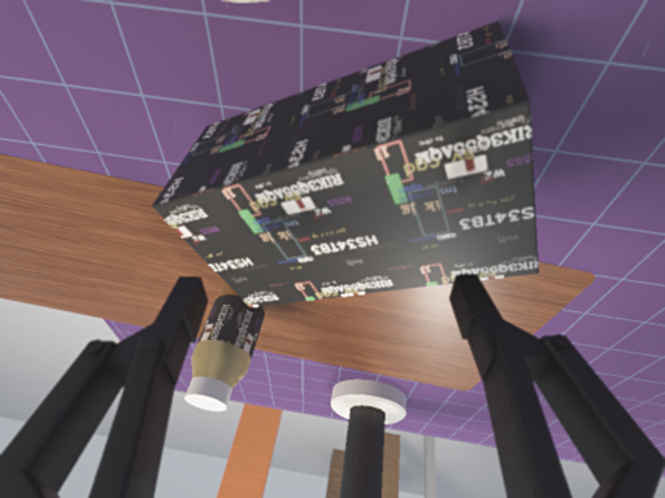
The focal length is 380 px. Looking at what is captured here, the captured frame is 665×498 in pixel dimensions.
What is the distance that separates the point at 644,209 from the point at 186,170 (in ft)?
0.788

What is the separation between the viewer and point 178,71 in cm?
18.6

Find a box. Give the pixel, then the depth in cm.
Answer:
[369,180], 13.5 cm

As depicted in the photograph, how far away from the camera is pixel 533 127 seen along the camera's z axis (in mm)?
180

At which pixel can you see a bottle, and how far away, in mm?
[224,349], 275 mm

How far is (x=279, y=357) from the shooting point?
42.0 cm

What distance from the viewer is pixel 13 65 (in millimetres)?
197

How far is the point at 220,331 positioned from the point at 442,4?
245mm

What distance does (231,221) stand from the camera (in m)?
0.162

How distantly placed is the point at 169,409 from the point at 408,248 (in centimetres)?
10.4

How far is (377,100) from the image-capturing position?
14.4 centimetres

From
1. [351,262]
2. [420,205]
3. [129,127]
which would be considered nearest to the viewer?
[420,205]

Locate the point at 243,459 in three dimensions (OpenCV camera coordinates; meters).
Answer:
(-0.368, 0.874, 1.560)

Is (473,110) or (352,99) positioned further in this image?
(352,99)

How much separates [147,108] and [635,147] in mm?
248

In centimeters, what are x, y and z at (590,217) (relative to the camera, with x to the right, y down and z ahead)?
(14.7, -1.8, 21.4)

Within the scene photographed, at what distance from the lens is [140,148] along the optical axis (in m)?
0.226

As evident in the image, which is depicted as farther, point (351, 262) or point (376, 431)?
point (376, 431)

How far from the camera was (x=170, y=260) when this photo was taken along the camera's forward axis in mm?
309
